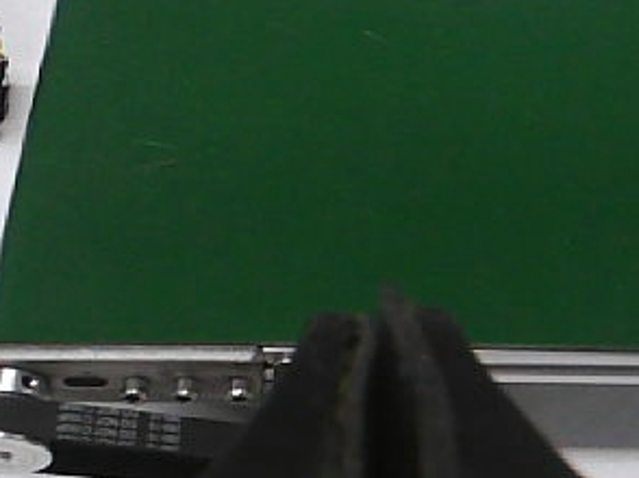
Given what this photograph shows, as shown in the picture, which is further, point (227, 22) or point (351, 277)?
point (227, 22)

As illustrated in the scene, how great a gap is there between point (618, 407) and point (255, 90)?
0.16 m

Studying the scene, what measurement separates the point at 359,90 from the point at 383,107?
1.1 centimetres

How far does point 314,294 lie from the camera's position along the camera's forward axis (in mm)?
307

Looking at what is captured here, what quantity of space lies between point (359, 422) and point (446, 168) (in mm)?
242

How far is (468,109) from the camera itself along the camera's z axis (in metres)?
0.34

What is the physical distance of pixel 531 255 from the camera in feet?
1.03

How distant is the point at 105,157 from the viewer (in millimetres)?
332

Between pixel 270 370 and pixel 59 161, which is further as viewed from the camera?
pixel 59 161

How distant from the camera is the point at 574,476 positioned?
0.266 ft

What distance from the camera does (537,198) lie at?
325 millimetres

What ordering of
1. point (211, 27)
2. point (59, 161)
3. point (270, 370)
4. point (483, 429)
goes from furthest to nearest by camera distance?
point (211, 27), point (59, 161), point (270, 370), point (483, 429)

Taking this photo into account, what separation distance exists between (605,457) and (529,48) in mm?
138

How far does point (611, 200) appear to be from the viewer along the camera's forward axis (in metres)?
0.32

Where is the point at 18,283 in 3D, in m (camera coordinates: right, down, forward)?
(-0.085, 0.012, 0.308)

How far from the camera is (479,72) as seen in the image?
35.1 cm

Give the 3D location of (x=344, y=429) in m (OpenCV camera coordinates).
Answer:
(0.002, 0.016, 0.091)

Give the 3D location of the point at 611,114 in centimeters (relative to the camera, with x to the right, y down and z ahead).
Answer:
(9.6, -4.1, 34.3)

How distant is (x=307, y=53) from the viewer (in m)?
0.35

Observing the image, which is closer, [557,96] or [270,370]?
[270,370]

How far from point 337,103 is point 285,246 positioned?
57 millimetres

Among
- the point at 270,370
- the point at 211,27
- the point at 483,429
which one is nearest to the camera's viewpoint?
the point at 483,429

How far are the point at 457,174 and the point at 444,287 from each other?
0.132 feet
